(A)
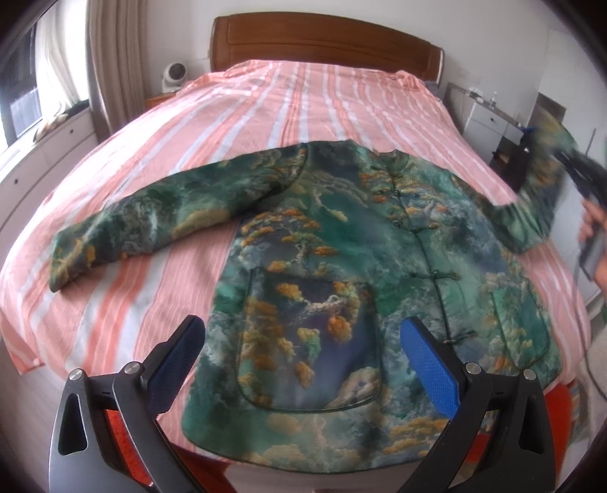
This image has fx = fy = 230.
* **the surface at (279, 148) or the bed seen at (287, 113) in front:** the surface at (279, 148)
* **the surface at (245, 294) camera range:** 23.1 centimeters
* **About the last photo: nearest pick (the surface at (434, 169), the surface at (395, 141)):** the surface at (434, 169)
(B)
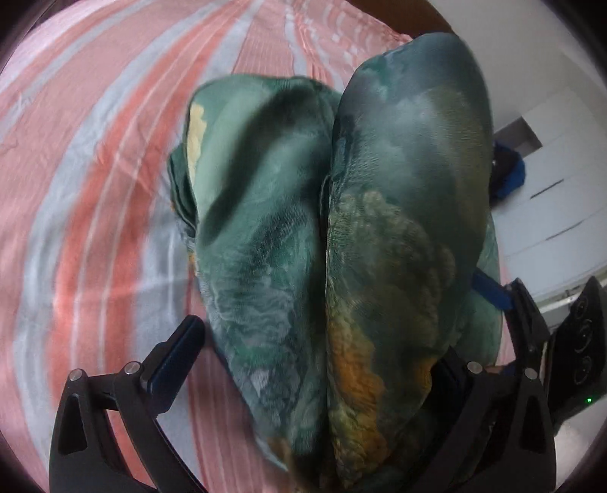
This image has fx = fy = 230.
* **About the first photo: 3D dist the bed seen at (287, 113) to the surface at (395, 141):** 38.3 centimeters
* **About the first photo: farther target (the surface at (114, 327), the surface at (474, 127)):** the surface at (474, 127)
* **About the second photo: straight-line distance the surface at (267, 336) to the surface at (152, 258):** 7.0 centimeters
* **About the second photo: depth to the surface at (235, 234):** 8.2 centimeters
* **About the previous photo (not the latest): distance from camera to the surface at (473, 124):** 121.9 centimeters
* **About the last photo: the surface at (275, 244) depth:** 8.2 centimeters
